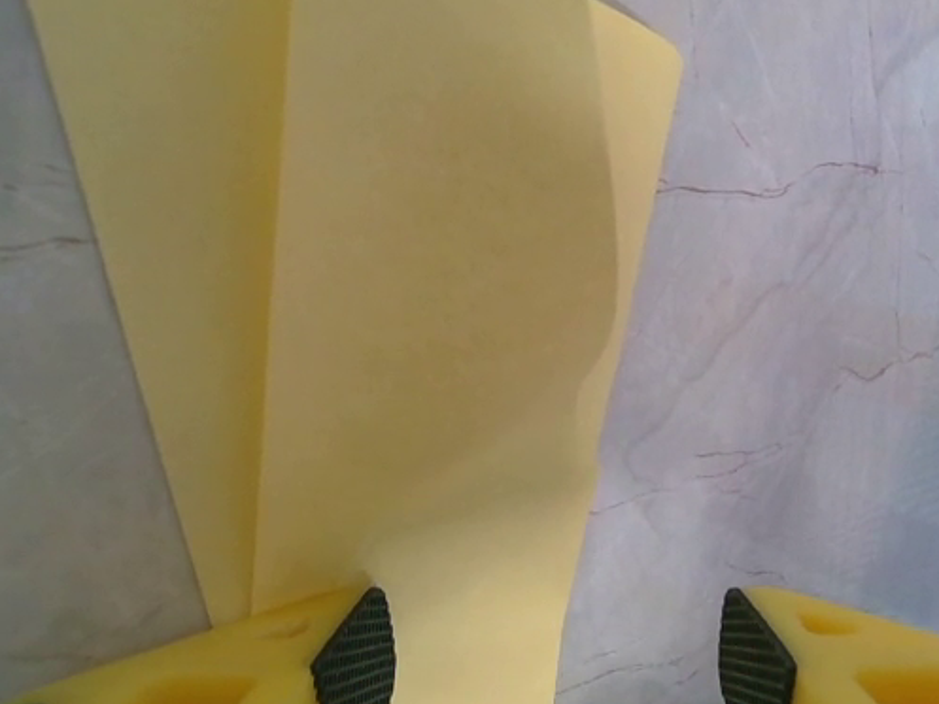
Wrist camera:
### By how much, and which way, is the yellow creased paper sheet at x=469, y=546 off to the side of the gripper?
Left by 1.1 centimetres

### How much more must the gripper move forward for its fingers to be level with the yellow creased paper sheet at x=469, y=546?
1.1 centimetres

